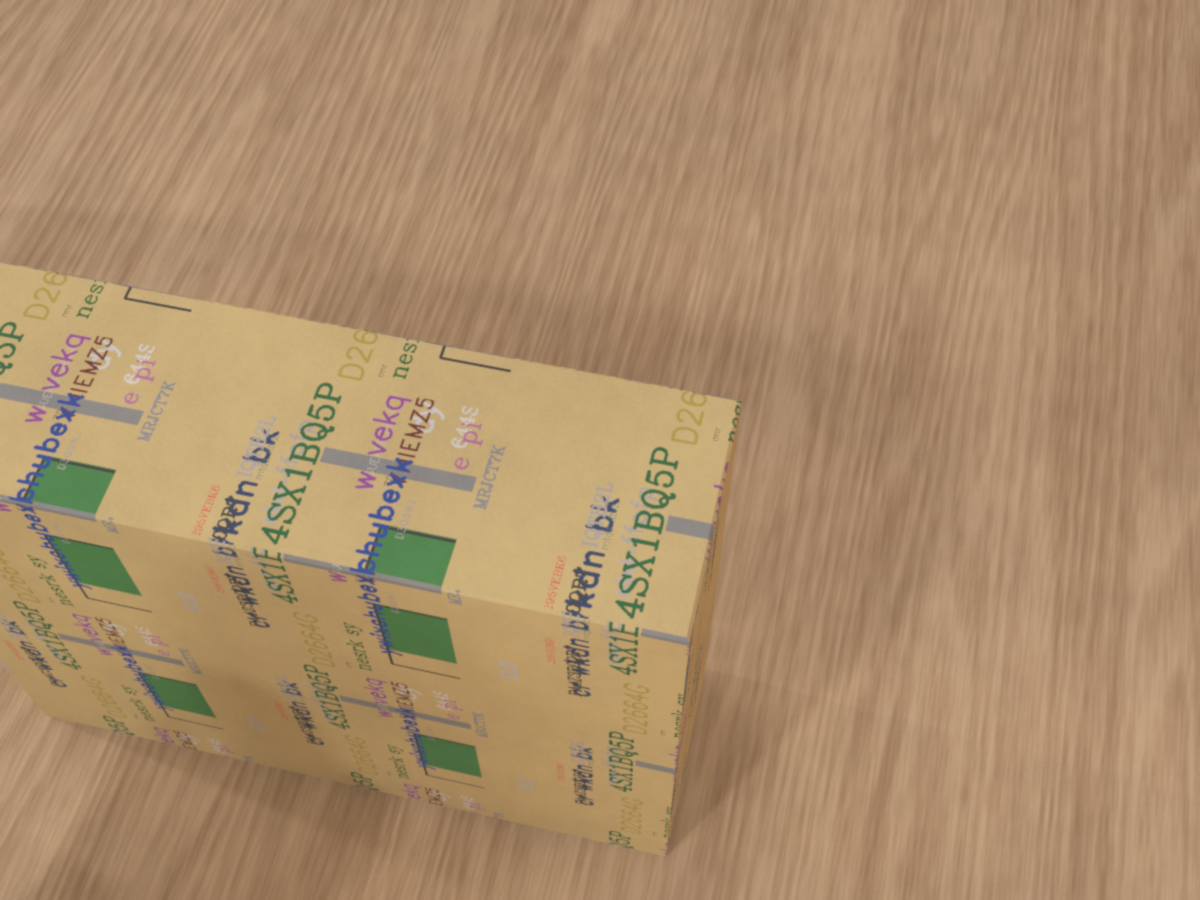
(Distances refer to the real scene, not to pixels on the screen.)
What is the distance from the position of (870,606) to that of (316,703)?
0.189 metres

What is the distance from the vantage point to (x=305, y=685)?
38.8 centimetres

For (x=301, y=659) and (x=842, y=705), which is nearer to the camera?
(x=301, y=659)

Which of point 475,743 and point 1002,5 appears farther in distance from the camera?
point 1002,5

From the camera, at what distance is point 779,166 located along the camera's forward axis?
23.22 inches

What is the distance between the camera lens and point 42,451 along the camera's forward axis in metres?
0.336

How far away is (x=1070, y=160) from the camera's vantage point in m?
0.591

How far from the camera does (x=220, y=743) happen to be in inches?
17.70

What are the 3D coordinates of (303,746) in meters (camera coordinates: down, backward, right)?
(0.087, -0.433, -0.087)

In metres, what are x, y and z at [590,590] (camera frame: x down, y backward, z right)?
(0.030, -0.317, -0.002)

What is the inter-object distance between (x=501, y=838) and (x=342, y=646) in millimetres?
117

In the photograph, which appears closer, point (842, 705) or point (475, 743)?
point (475, 743)

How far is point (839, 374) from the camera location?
1.759 feet

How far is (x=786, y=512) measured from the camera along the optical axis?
50.6 centimetres

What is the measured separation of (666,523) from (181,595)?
121 mm

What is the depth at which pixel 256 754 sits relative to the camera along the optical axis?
0.451m

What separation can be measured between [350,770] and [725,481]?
172 millimetres

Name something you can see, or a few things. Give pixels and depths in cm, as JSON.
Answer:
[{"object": "box", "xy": [358, 552], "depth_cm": 32.2}]
